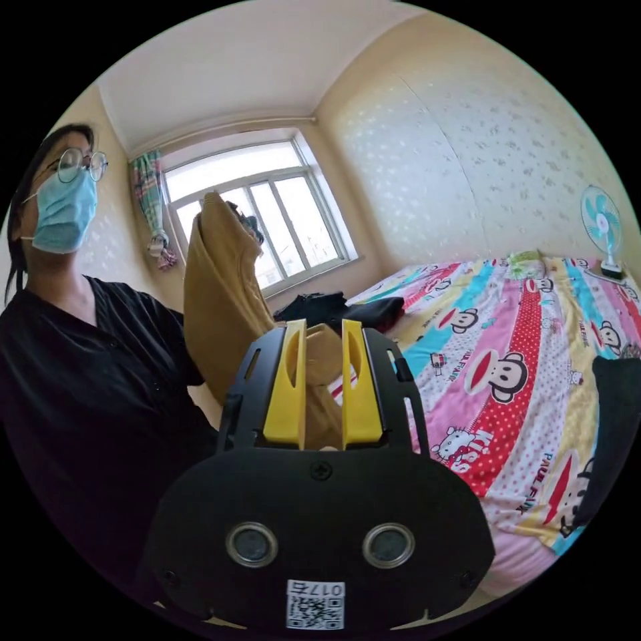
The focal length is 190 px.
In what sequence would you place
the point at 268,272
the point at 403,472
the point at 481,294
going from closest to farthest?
the point at 403,472, the point at 481,294, the point at 268,272

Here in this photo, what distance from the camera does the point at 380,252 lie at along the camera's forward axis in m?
2.197

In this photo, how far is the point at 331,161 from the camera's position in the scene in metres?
1.857

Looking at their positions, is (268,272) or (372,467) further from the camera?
(268,272)

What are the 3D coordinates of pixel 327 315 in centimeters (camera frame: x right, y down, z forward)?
(2.7, -6.1, 102.4)

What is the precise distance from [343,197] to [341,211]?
0.208 m

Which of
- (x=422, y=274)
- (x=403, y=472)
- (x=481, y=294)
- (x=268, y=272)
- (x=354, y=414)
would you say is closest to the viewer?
(x=403, y=472)

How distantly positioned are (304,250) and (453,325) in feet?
6.106

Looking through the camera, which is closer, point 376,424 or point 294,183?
point 376,424

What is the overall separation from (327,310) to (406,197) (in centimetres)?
150.4

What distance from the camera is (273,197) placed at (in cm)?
187.9

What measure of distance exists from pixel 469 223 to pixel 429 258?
22.64 inches

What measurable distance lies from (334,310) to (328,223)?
64.87 inches

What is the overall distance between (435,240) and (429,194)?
437 mm

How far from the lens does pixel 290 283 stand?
2.070 meters

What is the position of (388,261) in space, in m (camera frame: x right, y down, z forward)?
(0.819, -0.804, 2.154)

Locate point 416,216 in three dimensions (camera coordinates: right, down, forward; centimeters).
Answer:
(93.1, -108.1, 152.9)

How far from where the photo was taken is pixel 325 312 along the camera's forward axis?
102.8 cm

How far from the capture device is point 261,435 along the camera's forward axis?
0.060 metres

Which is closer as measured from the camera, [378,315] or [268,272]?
[378,315]

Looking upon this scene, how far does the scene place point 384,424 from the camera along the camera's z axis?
0.062 metres

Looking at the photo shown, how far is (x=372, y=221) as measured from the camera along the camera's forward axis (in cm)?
203.6

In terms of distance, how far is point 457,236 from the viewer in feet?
4.227
